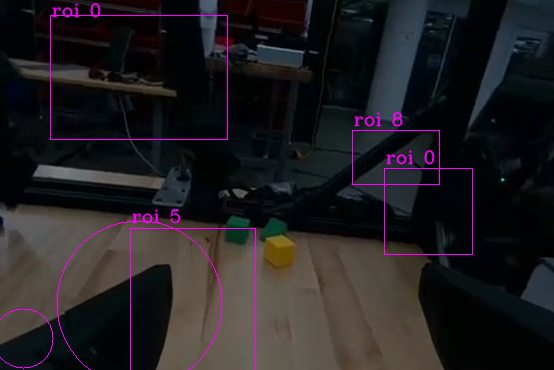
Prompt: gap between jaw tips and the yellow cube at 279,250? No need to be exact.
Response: 0.43 meters

